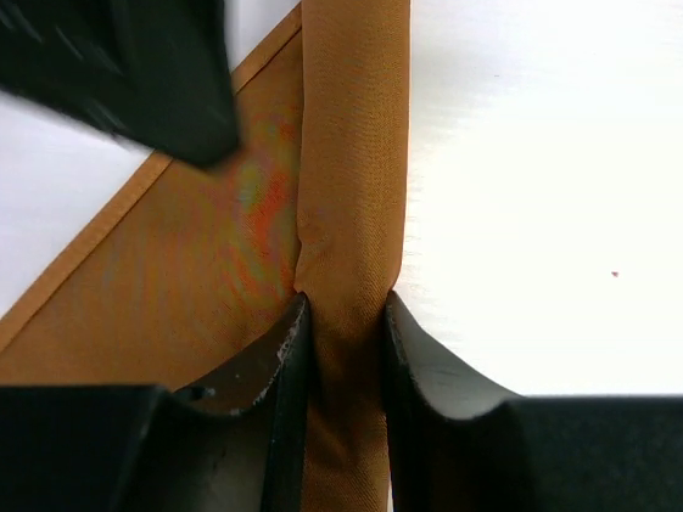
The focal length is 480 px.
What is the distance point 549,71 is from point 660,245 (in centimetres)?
7.0

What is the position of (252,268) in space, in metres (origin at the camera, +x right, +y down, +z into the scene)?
(-0.030, 0.004, 0.163)

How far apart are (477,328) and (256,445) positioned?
0.355ft

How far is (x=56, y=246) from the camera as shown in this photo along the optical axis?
0.553ft

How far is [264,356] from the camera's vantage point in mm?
98

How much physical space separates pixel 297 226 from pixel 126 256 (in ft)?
0.202

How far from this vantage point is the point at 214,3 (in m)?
0.091

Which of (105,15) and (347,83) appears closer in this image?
(105,15)

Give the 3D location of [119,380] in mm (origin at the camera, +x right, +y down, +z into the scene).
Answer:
(-75, 42, 163)

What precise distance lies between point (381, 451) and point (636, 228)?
111 mm

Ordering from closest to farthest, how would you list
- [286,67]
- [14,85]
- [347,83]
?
[14,85]
[347,83]
[286,67]

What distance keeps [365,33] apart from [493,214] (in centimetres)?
7.2

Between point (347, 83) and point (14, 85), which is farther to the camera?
point (347, 83)

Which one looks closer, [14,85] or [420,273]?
[14,85]

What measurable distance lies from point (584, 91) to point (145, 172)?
6.16 inches

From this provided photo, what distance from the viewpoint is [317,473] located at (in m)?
0.150

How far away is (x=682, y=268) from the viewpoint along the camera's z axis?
0.155m

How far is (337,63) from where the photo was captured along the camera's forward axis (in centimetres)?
14.8

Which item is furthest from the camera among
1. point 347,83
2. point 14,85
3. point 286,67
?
point 286,67

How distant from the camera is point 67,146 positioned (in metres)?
0.172

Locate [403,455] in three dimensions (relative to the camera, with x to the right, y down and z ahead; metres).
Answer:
(0.011, 0.036, 0.087)

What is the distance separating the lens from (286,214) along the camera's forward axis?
164 mm

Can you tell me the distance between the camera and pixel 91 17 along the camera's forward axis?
75 millimetres
